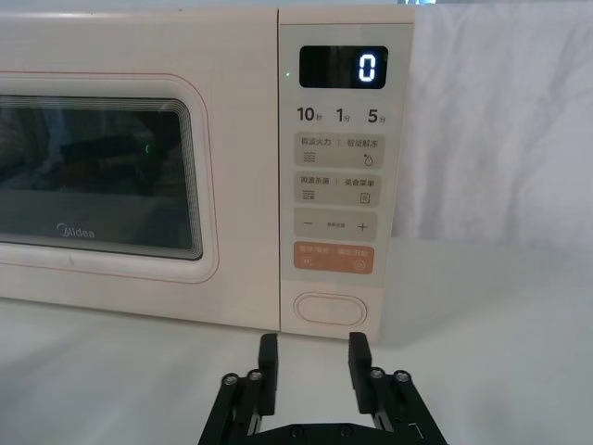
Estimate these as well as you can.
How far from the camera would you say the button at (330, 310) is, in m?
Answer: 0.29 metres
How far does the camera sit from point (209, 342), in m?
Answer: 0.31 metres
Let me know the depth of point (404, 21). In m, please.
Answer: 0.21 metres
